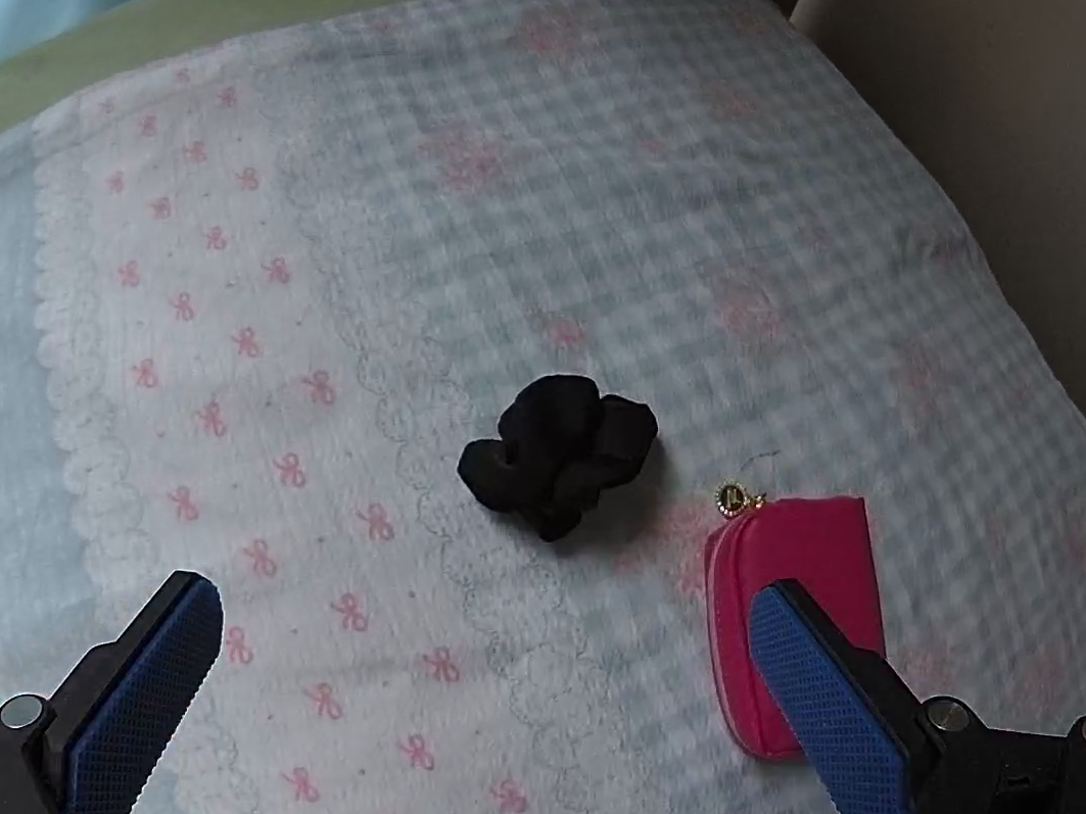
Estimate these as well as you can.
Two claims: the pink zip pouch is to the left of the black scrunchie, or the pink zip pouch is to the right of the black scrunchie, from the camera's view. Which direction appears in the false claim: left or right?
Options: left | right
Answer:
left
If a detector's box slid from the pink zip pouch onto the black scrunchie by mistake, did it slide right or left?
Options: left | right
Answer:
left
